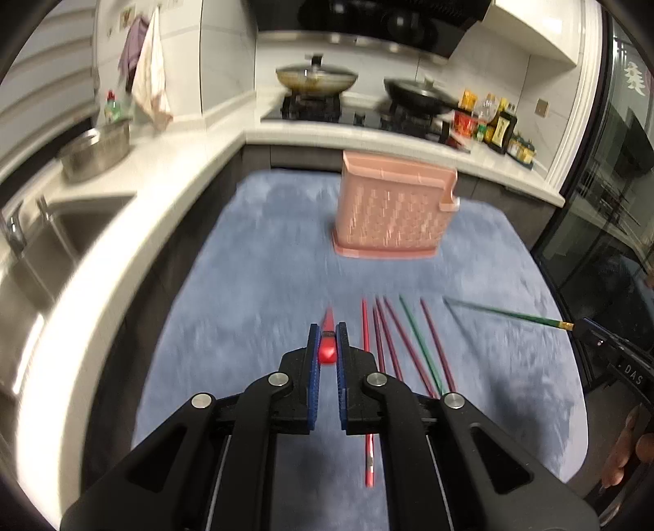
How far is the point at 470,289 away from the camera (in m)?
0.375

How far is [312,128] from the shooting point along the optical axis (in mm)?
681

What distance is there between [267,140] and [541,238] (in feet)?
4.173

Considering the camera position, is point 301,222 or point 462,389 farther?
point 301,222

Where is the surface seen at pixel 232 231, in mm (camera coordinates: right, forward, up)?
(-165, 412, 59)

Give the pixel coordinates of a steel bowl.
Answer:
(96, 153)

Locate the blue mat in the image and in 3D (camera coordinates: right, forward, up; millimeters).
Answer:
[262, 294], at (-89, 333, -40)

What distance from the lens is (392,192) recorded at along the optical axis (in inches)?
12.42

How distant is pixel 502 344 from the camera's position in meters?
0.305

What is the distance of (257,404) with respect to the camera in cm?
6.3

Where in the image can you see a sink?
[45,245]

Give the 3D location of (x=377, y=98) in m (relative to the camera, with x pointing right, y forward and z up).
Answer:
(0.246, 1.029, 0.823)

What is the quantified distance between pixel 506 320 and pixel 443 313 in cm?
12.9

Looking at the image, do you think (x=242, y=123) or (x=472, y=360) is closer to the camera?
(x=472, y=360)

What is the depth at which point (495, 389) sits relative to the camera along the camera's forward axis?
0.255 metres

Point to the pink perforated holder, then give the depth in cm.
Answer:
[393,213], 34.2 cm

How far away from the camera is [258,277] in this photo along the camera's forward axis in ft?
1.153

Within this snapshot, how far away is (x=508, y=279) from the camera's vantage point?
403 millimetres

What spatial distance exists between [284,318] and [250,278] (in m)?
0.083

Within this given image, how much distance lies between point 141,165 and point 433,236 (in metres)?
0.677

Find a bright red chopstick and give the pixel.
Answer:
(328,351)

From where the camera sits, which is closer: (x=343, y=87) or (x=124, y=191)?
(x=124, y=191)
